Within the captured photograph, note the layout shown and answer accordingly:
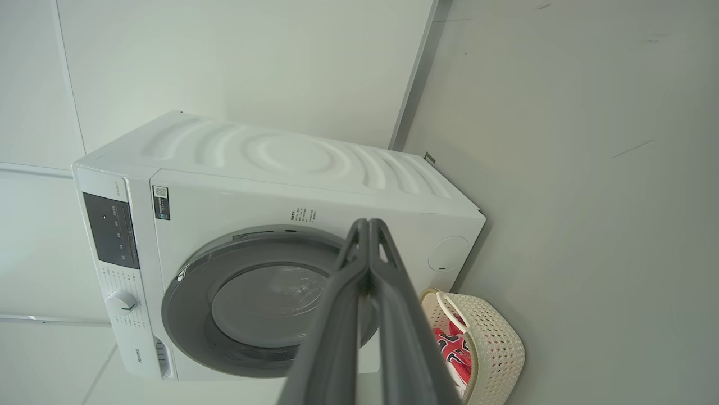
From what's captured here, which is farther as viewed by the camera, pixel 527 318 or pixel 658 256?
pixel 527 318

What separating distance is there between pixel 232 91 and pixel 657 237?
3.731 ft

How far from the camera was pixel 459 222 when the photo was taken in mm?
593

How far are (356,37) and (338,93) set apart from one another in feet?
0.635

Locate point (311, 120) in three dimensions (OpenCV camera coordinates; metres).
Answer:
(-0.176, -0.404, 1.049)

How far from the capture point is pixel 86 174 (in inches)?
15.24

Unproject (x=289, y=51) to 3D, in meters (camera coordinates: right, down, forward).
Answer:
(-0.231, -0.594, 0.925)

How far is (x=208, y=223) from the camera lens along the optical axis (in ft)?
1.608

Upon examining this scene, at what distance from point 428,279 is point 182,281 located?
1.712 feet

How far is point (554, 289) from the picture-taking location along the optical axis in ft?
1.620

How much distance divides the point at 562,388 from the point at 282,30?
1.185 meters

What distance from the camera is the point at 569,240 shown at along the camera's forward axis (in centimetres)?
47.4

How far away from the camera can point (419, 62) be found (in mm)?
1023

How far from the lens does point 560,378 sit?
1.499ft

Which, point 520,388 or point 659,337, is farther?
point 520,388

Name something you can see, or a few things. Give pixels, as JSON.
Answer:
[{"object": "door", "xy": [263, 315]}, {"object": "cream basket", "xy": [495, 349]}]

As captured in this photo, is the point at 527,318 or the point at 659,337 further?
the point at 527,318

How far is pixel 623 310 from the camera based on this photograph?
1.262 ft
